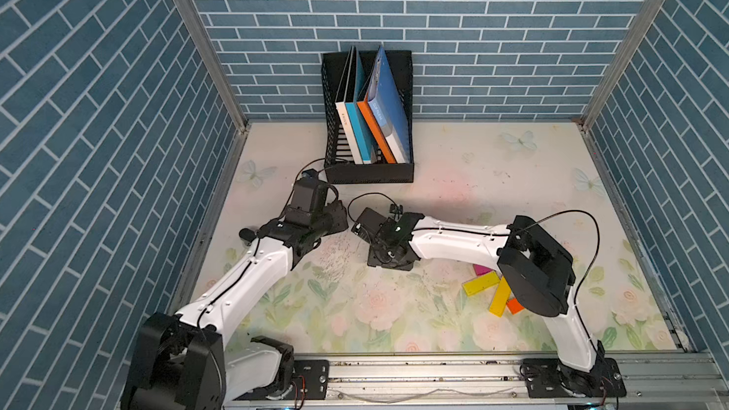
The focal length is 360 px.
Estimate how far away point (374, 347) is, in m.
0.800
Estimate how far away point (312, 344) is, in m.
0.803
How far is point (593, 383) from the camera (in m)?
0.643
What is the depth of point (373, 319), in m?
0.835
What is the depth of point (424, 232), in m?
0.643
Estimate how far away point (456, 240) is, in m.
0.597
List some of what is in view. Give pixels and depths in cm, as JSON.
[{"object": "aluminium base rail", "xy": [458, 378], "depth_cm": 76.9}, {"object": "white book", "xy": [343, 111], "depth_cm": 86.2}, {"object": "teal book", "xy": [360, 123], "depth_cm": 89.8}, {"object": "black mesh file holder", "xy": [338, 164], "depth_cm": 112.4}, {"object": "orange book", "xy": [389, 159], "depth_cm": 101.3}, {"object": "blue folder", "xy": [385, 106], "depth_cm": 90.3}]
